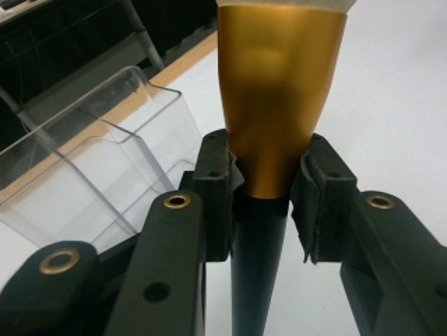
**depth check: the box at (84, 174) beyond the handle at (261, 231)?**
yes

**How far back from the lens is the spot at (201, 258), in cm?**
It's roughly 6.1 cm from the lens.

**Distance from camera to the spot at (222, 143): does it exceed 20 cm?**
no

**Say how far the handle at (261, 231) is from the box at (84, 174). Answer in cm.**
Estimated: 12.3 cm.

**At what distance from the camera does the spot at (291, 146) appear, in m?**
Estimated at 0.089 m.

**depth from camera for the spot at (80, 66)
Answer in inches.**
I'd say 63.9 in.

